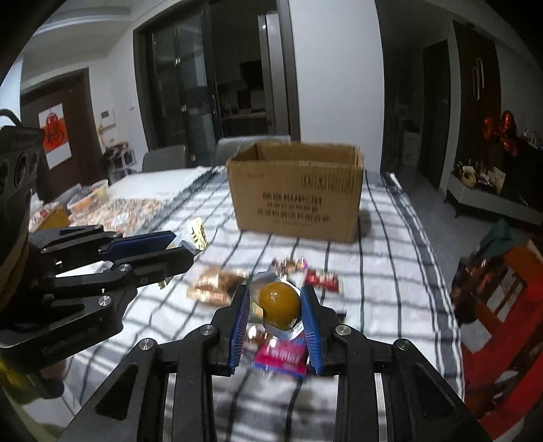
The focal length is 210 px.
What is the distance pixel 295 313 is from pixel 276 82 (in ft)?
5.601

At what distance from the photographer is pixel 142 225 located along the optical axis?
50.8 cm

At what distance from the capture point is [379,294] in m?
0.276

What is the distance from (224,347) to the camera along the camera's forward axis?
0.071 m

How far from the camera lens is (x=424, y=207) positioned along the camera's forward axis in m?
1.816

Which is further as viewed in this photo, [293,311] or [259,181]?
[259,181]

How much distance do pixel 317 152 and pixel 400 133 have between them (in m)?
3.383

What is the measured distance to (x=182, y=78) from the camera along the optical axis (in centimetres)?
136.4

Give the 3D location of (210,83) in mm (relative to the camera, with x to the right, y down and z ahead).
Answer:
(-535, -1254, 1348)

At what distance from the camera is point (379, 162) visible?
4.329ft

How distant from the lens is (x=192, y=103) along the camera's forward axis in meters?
1.509

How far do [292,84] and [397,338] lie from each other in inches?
59.03

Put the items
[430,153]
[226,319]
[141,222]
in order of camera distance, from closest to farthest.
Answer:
1. [226,319]
2. [141,222]
3. [430,153]

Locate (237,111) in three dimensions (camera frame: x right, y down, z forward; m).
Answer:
(-0.726, -2.365, 3.509)

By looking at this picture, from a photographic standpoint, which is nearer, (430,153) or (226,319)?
(226,319)

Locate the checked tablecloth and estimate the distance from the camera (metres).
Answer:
(390, 272), 0.306 metres

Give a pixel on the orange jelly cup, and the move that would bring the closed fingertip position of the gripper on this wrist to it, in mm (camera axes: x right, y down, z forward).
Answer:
(279, 303), offset (2, 1, -19)

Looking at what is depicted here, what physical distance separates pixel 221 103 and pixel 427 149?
12.060 ft

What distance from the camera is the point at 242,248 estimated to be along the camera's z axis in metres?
0.394
